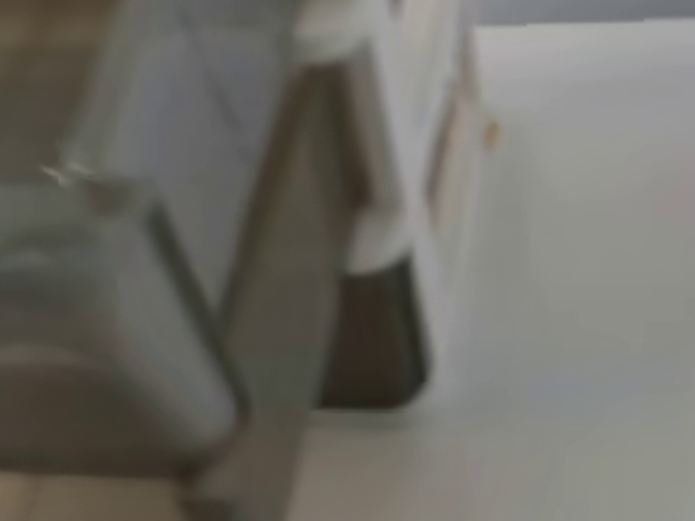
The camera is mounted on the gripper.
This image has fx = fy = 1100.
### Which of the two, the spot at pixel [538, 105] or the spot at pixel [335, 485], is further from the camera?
That's the spot at pixel [538, 105].

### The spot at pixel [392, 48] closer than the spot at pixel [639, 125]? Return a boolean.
True

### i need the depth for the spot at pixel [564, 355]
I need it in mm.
Around 510 millimeters.

